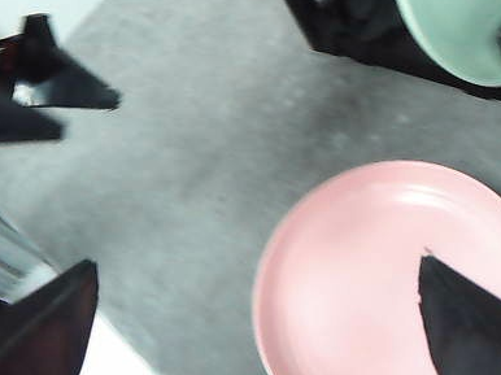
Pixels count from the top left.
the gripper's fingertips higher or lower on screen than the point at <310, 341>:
Higher.
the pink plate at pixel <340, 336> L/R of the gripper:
Right.
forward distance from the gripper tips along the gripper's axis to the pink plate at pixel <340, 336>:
23.7 cm.
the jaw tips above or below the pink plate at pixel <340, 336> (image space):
Above.
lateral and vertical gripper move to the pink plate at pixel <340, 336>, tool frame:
6.0 cm right / 21.4 cm down.
